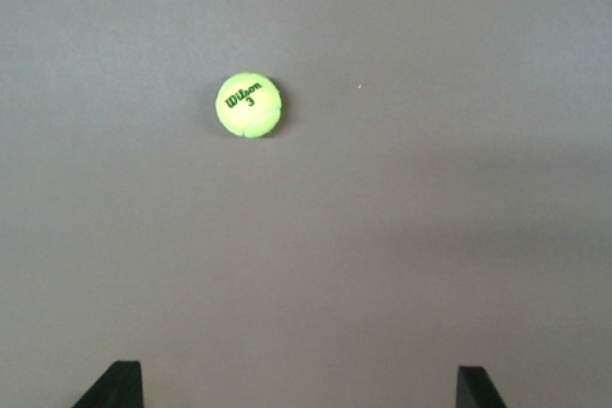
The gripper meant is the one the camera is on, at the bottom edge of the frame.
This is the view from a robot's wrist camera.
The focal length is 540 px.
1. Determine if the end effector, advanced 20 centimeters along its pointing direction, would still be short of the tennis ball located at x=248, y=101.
Yes.
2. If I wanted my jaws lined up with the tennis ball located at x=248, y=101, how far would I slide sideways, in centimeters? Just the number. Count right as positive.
-7.7
